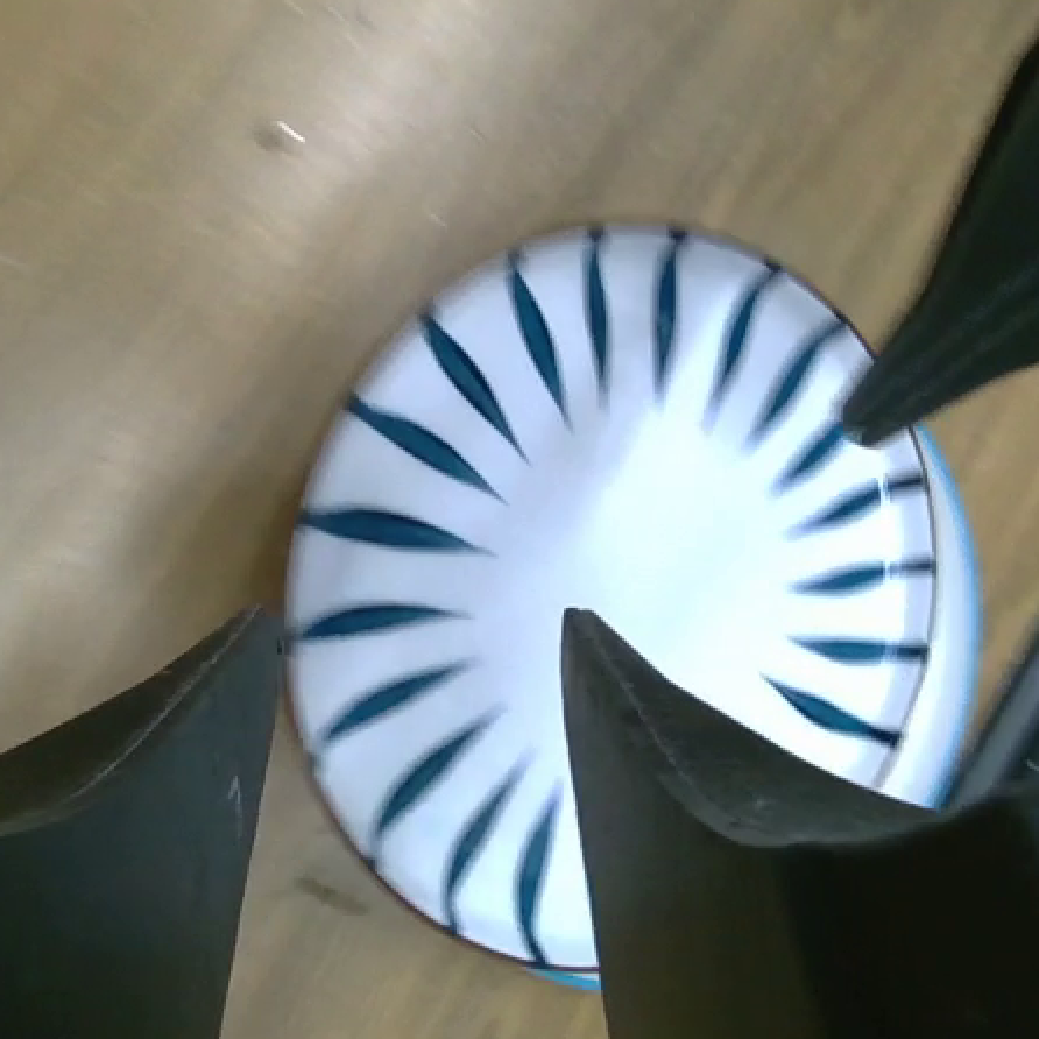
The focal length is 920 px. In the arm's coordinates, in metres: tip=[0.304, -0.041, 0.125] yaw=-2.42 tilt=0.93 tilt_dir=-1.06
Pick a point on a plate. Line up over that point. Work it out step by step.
Plate: at (599, 429)
Where the gripper would land: (345, 598)
Error right in the image ≈ 0.072 m
Error up in the image ≈ 0.046 m
Image right, in the arm's axes = (cos(yaw), sin(yaw)) = (cos(-2.42), sin(-2.42)) = (-0.751, -0.661)
Image up, in the arm's axes = (-sin(yaw), cos(yaw)) = (0.661, -0.751)
Move = error right · image right + error up · image up = 0.072 · (-0.751, -0.661) + 0.046 · (0.661, -0.751) = (-0.024, -0.082) m
Goal = tip + move = (0.304, -0.041) + (-0.024, -0.082) = (0.280, -0.123) m
Distance to move = √((-0.024)² + (-0.082)²) = 0.085 m
Lined up to begin with (within 0.02 m)? 0.085 ≥ 0.02, so no
